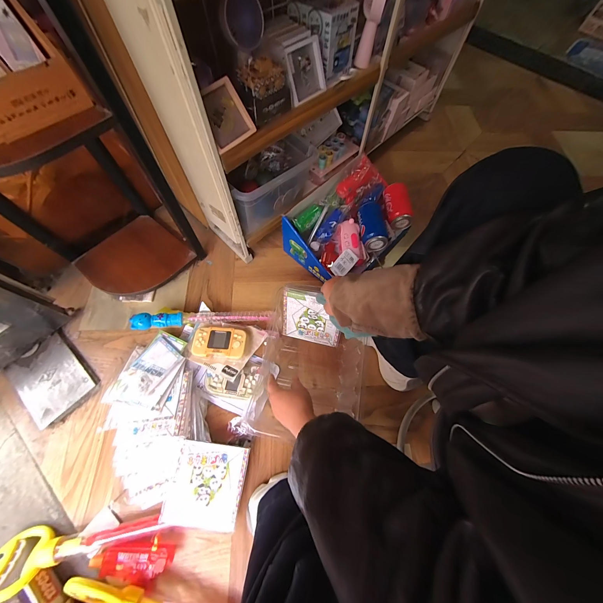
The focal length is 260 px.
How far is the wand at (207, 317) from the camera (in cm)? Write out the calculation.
Edge pixels: (128, 321), (271, 318)
Real size ≈ 35.9 cm
Apparent size = √((271 - 128)² + (321 - 318)²) = 143 px
Distance = focal length × real size / apparent size = 260 × 35.9 / 143 = 65.3 cm
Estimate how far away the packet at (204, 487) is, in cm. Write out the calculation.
Edge pixels: (214, 443), (195, 529)
Real size ≈ 17.6 cm
Apparent size = √((214 - 195)² + (529 - 443)²) = 88 px
Distance = focal length × real size / apparent size = 260 × 17.6 / 88 = 52.0 cm
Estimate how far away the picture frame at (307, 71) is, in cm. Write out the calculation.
Edge pixels: (300, 40), (310, 98)
Real size ≈ 11.6 cm
Apparent size = √((310 - 300)² + (98 - 40)²) = 59 px
Distance = focal length × real size / apparent size = 260 × 11.6 / 59 = 51.1 cm
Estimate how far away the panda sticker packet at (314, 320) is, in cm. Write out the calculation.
Edge pixels: (310, 289), (311, 342)
Real size ≈ 12.6 cm
Apparent size = √((311 - 310)² + (342 - 289)²) = 53 px
Distance = focal length × real size / apparent size = 260 × 12.6 / 53 = 61.8 cm
